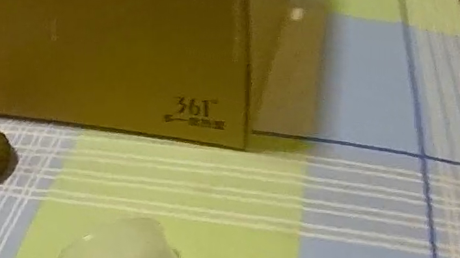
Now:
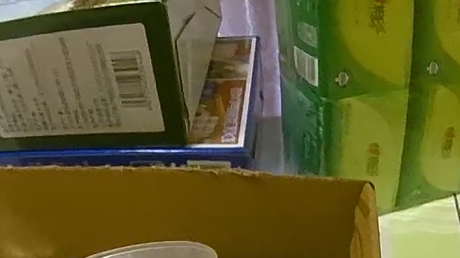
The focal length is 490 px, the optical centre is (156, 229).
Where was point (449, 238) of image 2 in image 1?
out of view
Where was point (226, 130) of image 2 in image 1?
out of view
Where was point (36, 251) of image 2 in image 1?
out of view
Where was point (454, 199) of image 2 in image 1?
out of view
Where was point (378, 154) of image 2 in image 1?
out of view
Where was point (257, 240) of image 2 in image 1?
out of view
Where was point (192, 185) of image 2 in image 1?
out of view
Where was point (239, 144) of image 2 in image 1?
out of view
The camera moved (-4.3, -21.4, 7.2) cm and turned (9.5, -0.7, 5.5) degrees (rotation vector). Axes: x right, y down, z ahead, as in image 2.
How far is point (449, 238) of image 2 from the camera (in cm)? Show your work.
Match in image 1: out of view, so can't triangulate
Depth ≈ 38.4 cm
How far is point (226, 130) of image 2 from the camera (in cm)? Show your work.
Match in image 1: out of view, so can't triangulate
Depth ≈ 39.6 cm
